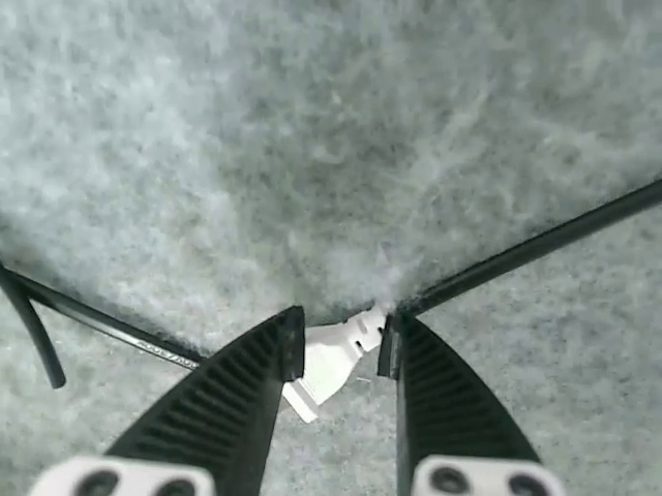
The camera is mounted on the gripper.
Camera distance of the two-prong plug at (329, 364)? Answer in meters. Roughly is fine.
The camera is separated from the two-prong plug at (329, 364) by 0.13 meters.
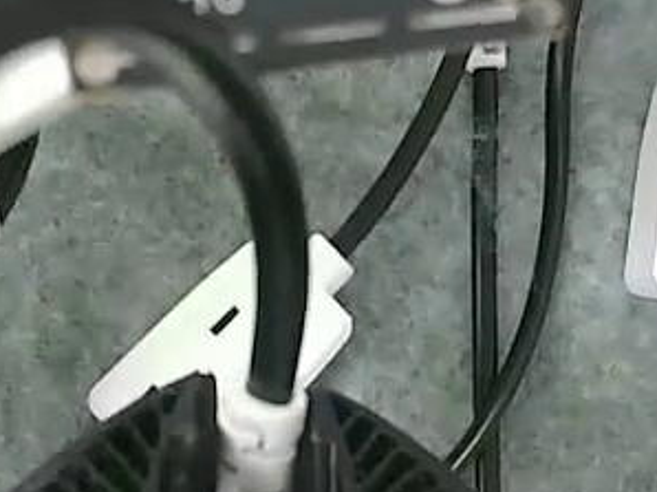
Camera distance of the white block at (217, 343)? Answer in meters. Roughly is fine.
The camera is separated from the white block at (217, 343) by 0.21 meters.
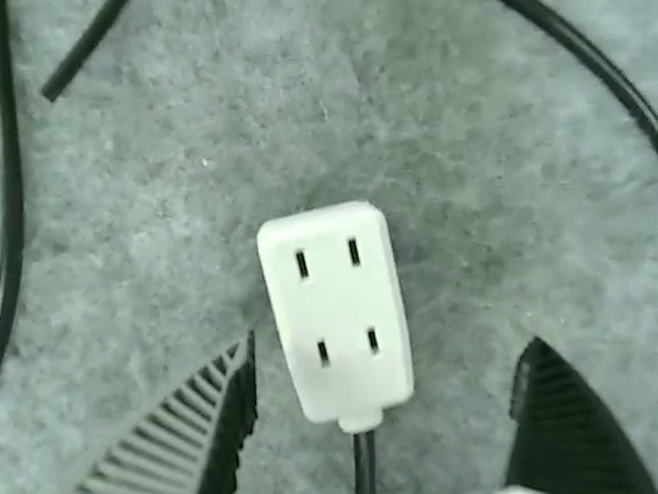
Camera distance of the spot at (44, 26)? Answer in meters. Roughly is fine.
The camera is separated from the spot at (44, 26) by 0.12 meters.
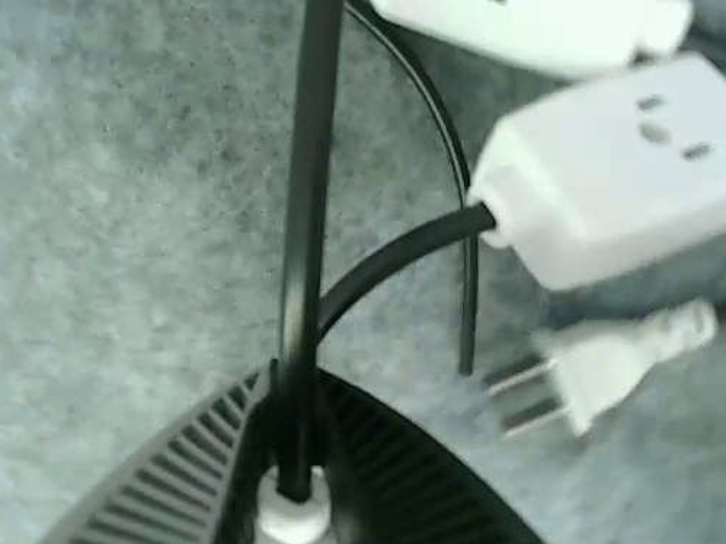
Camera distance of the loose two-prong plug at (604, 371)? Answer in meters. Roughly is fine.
The camera is separated from the loose two-prong plug at (604, 371) by 0.15 meters.
